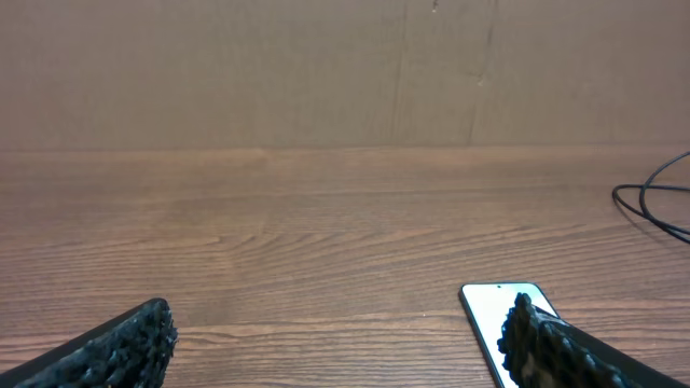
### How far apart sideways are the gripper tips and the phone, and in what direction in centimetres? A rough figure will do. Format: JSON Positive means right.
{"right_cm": 13}

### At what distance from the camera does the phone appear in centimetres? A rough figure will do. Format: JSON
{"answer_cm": 31}

